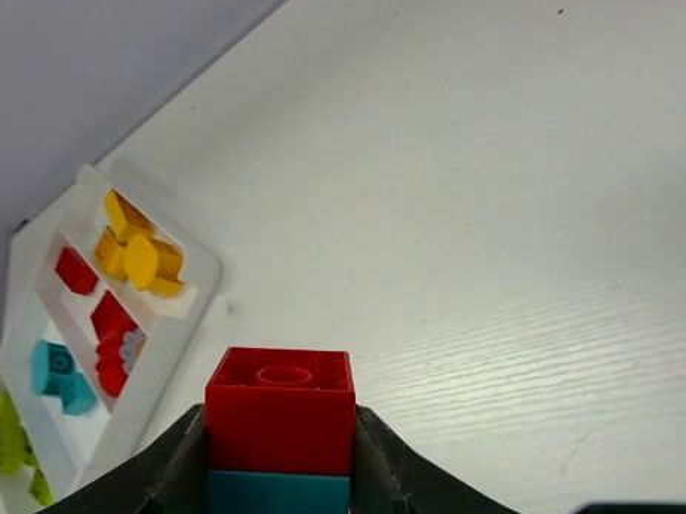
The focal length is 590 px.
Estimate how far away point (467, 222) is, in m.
0.330
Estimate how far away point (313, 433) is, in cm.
12.6
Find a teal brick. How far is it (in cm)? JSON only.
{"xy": [260, 510], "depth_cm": 13.0}
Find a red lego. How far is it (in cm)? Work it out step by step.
Location: (279, 405)
Edges: (205, 408), (354, 414)
Span in pixels = √((354 − 205)² + (414 − 408)²) = 149 px
Actual span ≈ 3.2 cm
Depth = focal length × actual span / span in pixels = 590 × 3.2 / 149 = 12.7 cm
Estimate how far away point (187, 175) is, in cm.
54.9
